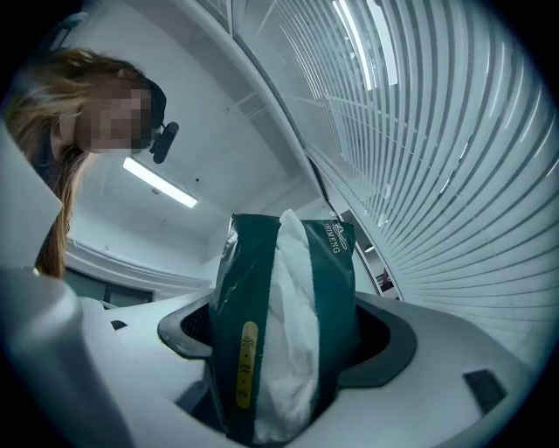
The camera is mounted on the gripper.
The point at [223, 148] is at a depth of 1.9 meters.
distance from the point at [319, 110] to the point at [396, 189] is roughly 0.5 meters
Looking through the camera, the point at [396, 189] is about 0.3 meters away.
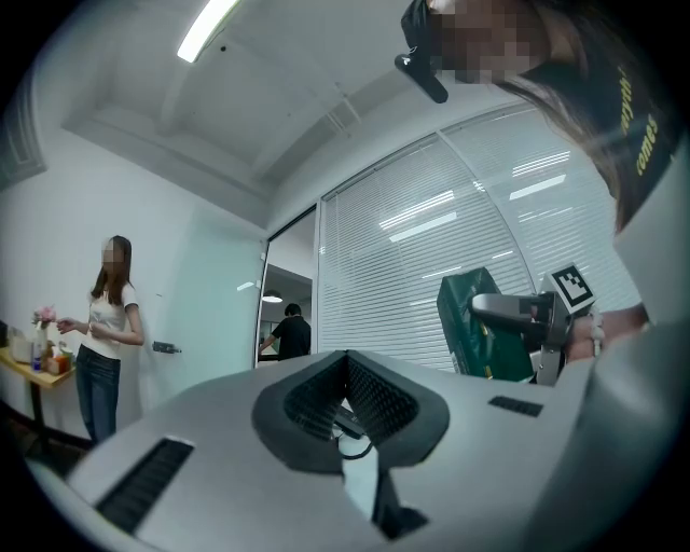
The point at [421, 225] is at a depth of 0.8 meters.
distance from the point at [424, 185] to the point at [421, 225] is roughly 0.3 meters
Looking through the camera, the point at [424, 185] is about 0.8 meters away.
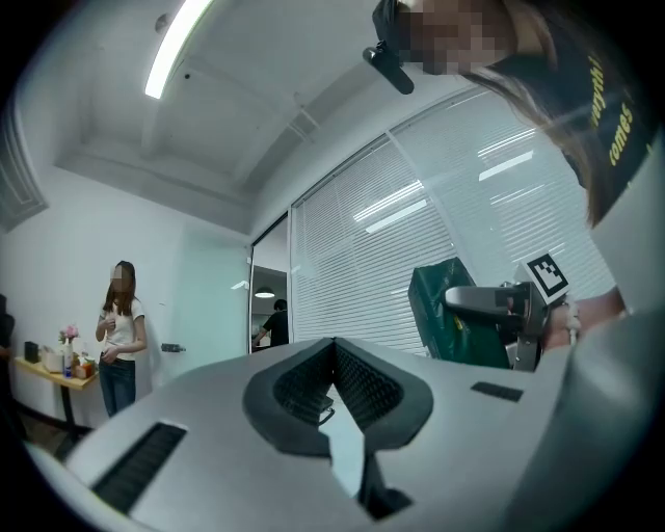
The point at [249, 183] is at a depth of 2.3 meters.
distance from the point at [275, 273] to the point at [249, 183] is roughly 1.6 meters
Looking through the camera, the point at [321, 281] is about 1.0 meters away.
